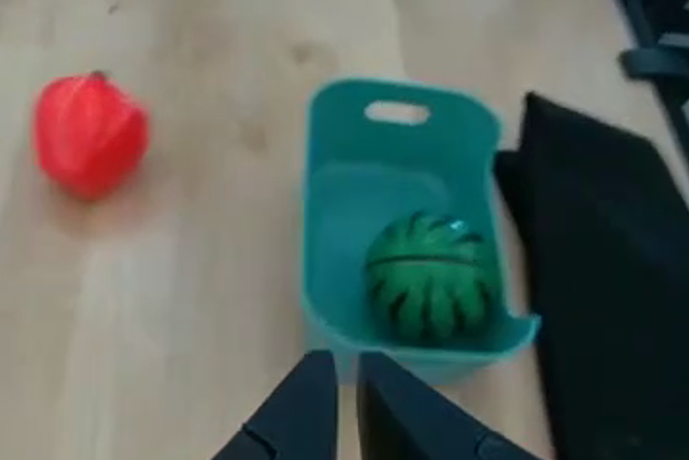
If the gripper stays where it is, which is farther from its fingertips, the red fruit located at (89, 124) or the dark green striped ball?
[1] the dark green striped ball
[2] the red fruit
2
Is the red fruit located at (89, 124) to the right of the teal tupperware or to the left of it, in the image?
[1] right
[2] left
2
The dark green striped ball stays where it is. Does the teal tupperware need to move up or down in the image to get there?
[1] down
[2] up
1
